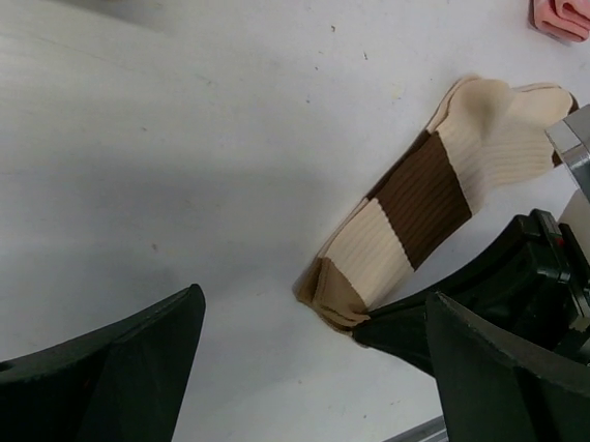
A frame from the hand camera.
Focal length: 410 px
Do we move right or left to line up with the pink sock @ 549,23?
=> right
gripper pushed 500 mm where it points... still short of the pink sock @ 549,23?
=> no
